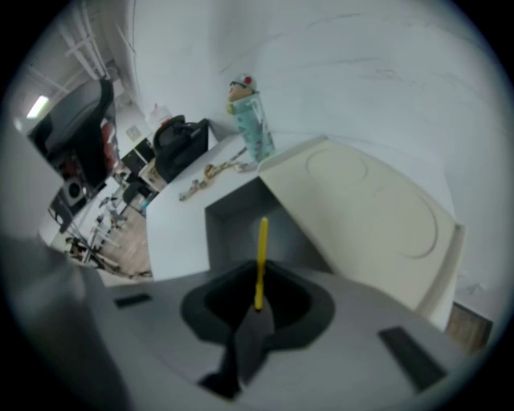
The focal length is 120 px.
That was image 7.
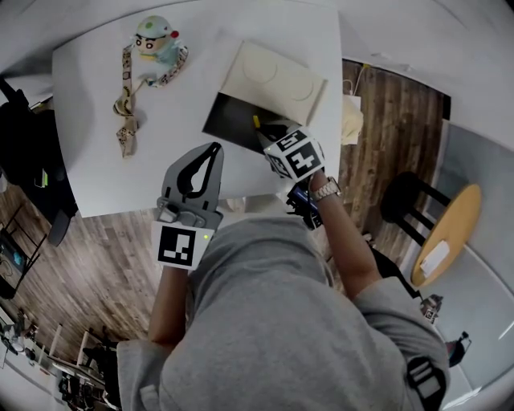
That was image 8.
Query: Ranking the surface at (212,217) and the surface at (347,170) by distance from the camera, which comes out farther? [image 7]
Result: I'd go with the surface at (212,217).
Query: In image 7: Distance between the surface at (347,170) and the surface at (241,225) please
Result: Roughly 7.0 inches.
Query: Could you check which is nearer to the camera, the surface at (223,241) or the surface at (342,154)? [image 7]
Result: The surface at (342,154) is closer to the camera.
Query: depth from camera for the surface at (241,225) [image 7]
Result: The surface at (241,225) sits about 8.0 inches away.
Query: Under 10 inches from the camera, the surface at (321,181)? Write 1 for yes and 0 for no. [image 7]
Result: 1
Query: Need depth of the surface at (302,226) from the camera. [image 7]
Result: The depth is 4.3 inches.
